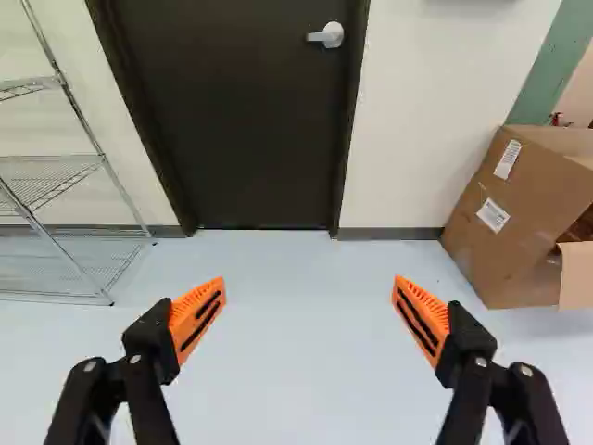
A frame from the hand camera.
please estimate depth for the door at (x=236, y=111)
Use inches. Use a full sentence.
Looking through the camera, the door at (x=236, y=111) is about 40.4 in away.
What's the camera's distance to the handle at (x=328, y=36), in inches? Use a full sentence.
Judging by eye, the handle at (x=328, y=36) is 31.8 in from the camera.
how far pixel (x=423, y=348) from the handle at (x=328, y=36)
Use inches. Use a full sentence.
The direct distance between pixel (x=423, y=348) and the handle at (x=328, y=36) works out to 41.1 in.
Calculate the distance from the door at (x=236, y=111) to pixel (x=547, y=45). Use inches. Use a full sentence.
The distance separating the door at (x=236, y=111) and pixel (x=547, y=45) is roughly 50.2 in.
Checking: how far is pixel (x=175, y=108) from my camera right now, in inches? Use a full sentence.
The image puts pixel (x=175, y=108) at a depth of 40.3 in.
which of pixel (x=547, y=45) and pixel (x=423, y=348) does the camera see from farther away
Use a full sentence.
Looking at pixel (x=547, y=45) and pixel (x=423, y=348), the one further back is pixel (x=547, y=45).
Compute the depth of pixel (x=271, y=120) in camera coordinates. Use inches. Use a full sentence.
From where the picture was taken, pixel (x=271, y=120) is about 41.2 in away.
